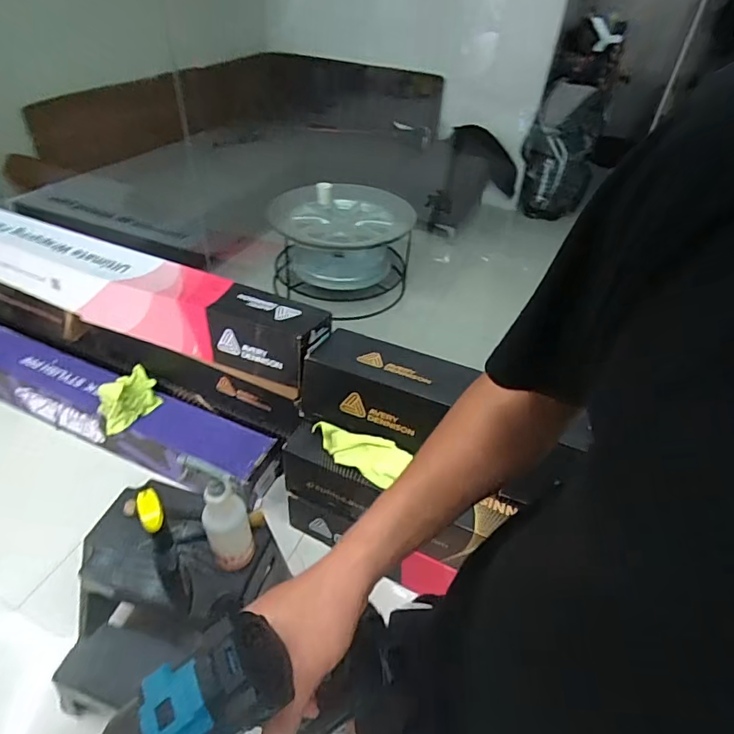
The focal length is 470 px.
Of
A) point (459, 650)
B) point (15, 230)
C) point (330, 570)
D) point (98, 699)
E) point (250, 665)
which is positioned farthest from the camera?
point (15, 230)

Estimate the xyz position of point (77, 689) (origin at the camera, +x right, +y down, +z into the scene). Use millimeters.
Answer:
(-624, 691, 1055)

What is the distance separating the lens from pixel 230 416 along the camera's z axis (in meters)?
1.649

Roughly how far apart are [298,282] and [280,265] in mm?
121

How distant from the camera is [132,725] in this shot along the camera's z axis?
285 mm

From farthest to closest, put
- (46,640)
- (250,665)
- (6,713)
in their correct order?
1. (46,640)
2. (6,713)
3. (250,665)

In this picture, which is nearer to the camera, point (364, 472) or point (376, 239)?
point (364, 472)

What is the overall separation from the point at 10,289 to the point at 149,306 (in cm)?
75.2

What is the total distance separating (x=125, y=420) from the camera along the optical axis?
5.259 ft

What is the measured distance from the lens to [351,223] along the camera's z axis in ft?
7.869

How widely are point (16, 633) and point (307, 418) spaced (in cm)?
97.5

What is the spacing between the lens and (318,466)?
52.31 inches

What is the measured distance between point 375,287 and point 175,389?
3.758 feet

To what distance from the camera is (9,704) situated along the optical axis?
1.218 meters

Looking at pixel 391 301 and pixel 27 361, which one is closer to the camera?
pixel 27 361

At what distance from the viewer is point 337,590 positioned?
0.352 m

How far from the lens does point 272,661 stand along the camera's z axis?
0.303m

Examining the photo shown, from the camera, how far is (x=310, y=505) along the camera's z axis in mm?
1439

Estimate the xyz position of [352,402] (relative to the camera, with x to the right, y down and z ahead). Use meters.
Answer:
(-0.041, 0.092, 1.289)

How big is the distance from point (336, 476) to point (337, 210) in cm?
163.1

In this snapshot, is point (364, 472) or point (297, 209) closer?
point (364, 472)

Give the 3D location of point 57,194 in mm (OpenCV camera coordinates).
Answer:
(-1492, -835, 2227)

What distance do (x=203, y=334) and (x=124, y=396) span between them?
0.441 meters
